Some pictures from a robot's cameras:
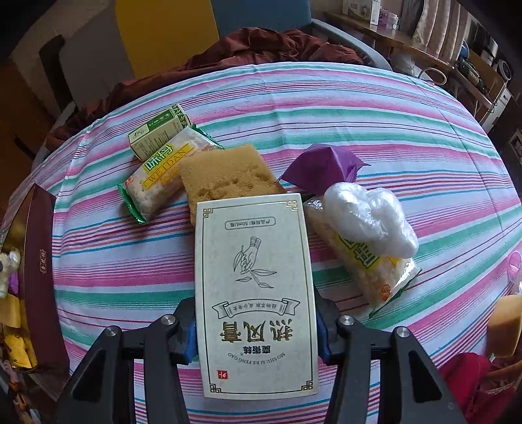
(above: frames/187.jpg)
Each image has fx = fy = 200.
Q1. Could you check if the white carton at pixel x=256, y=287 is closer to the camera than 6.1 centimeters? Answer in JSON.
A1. {"value": false}

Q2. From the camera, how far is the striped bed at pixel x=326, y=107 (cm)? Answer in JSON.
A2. {"value_cm": 20.4}

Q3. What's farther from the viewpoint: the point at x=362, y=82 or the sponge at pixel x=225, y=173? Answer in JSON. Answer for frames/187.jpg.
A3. {"value": "point at x=362, y=82"}

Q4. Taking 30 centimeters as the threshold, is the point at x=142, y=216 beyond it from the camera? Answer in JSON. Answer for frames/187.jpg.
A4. {"value": false}

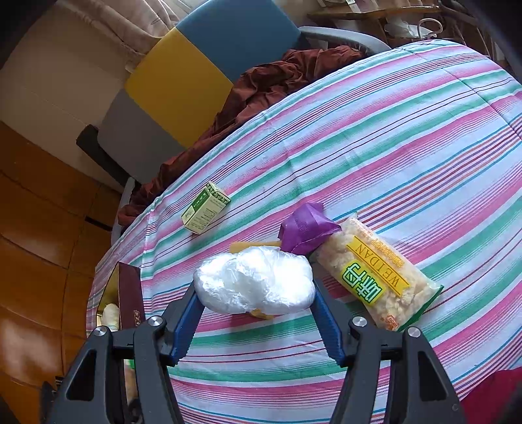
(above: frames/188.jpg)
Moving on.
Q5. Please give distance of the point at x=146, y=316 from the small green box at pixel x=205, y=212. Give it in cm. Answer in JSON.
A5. {"value_cm": 23.2}

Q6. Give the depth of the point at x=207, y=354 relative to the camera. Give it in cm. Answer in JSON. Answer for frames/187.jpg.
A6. {"value_cm": 7.2}

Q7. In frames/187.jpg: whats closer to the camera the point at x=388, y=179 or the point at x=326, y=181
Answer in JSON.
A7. {"value": "point at x=326, y=181"}

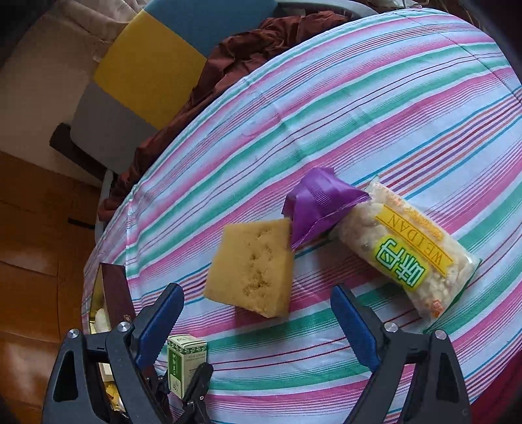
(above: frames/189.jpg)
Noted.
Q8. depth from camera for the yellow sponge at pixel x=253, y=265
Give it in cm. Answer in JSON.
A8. {"value_cm": 13.6}

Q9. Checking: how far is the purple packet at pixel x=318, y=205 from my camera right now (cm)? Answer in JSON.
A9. {"value_cm": 11.5}

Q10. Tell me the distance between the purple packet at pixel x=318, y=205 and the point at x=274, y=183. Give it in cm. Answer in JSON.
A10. {"value_cm": 7.6}

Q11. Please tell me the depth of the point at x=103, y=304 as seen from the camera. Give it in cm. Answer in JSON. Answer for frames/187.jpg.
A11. {"value_cm": 14.0}

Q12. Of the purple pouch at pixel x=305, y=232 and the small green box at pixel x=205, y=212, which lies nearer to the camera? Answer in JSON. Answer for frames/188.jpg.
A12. {"value": "purple pouch"}

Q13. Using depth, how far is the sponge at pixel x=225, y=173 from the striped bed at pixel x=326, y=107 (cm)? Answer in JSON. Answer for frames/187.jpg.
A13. {"value_cm": 16.5}

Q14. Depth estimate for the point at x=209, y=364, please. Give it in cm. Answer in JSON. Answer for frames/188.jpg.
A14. {"value_cm": 19.0}

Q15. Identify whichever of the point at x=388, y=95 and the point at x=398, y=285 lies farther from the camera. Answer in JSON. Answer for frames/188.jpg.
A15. {"value": "point at x=388, y=95"}

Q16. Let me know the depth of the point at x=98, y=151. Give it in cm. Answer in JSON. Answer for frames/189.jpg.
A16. {"value_cm": 73.6}

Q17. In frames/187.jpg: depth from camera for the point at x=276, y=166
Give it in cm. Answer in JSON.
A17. {"value_cm": 17.7}

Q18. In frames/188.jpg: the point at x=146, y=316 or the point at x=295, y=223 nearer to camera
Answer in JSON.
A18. {"value": "point at x=295, y=223"}

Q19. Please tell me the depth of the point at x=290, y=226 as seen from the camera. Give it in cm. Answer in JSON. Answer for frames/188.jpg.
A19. {"value_cm": 16.1}

